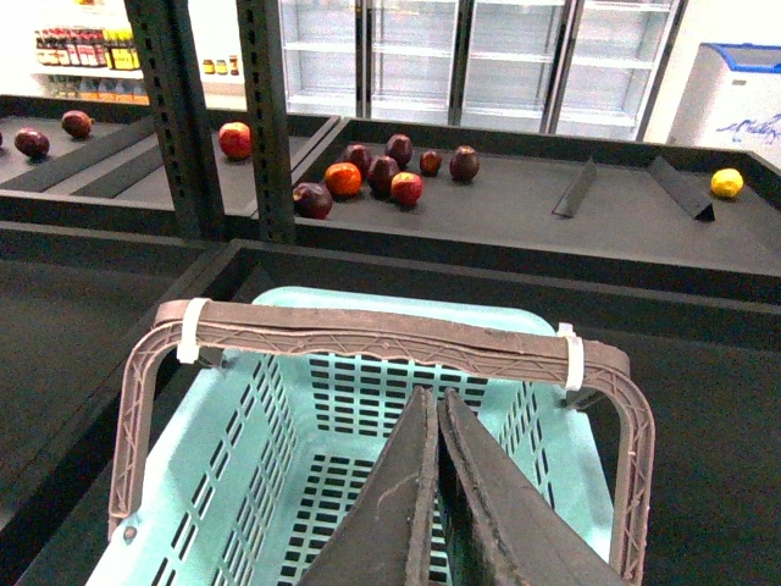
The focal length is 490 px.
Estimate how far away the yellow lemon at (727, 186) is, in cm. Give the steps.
Physical size ≈ 7.6 cm
Endpoints: (727, 169), (727, 199)
Size in pixels = 199 - 169 = 30 px
Distance = focal length × physical size / size in pixels = 490 × 7.6 / 30 = 124.1 cm
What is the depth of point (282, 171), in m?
0.772
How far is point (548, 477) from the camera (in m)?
0.356
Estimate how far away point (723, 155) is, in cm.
134.9
